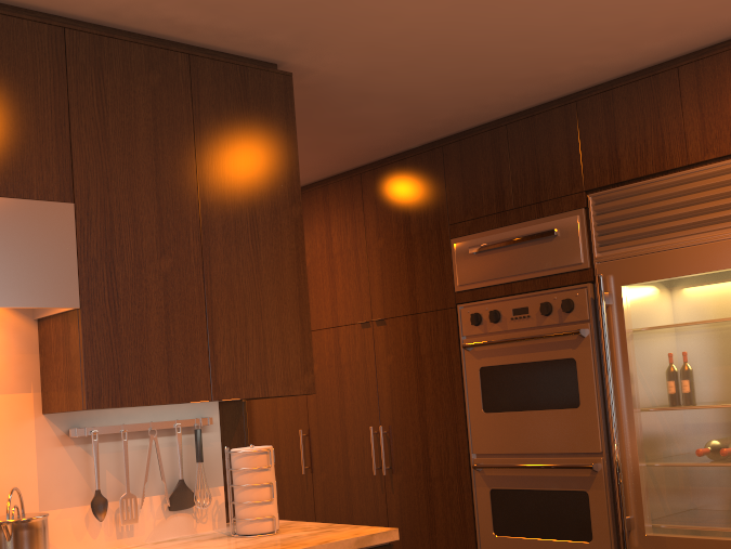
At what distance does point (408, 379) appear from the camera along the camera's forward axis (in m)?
4.85

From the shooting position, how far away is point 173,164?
10.4 ft

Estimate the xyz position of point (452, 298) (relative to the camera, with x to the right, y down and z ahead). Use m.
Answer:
(0.42, 0.12, 4.66)

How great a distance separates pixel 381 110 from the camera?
4.26 metres

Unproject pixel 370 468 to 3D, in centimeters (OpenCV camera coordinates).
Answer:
(3, 103, 504)

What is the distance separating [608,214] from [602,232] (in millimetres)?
76

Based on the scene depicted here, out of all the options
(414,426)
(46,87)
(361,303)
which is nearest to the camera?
(46,87)

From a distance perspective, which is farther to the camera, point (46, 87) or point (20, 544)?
point (46, 87)

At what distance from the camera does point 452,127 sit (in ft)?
15.1

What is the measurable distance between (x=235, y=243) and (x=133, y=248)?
39cm

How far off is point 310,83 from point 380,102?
1.37 feet

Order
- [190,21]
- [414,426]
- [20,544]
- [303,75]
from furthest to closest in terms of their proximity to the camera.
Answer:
[414,426]
[303,75]
[190,21]
[20,544]

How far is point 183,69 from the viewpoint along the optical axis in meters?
3.24

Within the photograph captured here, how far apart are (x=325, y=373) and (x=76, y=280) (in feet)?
8.57

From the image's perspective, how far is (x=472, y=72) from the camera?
3843 mm

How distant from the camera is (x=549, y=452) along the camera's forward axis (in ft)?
13.7

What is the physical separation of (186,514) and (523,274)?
1874 mm

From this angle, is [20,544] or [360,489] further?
[360,489]

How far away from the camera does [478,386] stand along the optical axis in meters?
4.50

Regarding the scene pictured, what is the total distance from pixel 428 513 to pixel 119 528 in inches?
77.3

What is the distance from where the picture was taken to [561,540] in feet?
13.5

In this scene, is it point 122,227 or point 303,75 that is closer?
point 122,227

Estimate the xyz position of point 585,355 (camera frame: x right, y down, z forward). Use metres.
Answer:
(0.93, 0.35, 4.07)
